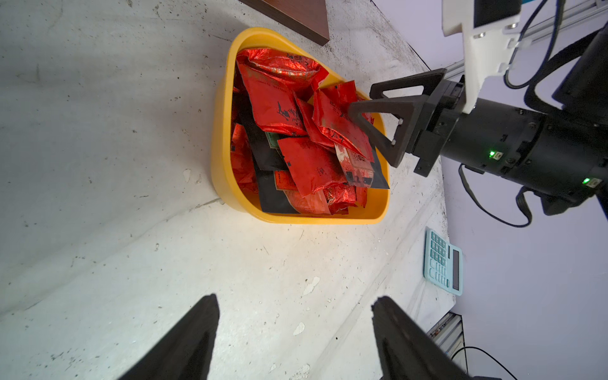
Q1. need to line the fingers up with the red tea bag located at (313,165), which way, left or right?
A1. It's right for the red tea bag located at (313,165).

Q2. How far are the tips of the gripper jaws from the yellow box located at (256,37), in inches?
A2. 7.8 inches.

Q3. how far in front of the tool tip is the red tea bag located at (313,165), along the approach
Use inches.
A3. About 5.1 inches.

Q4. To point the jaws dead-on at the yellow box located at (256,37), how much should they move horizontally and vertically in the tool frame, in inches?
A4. The sideways and vertical offset from the gripper's axis to the yellow box located at (256,37) is 1.4 inches left and 4.4 inches up.

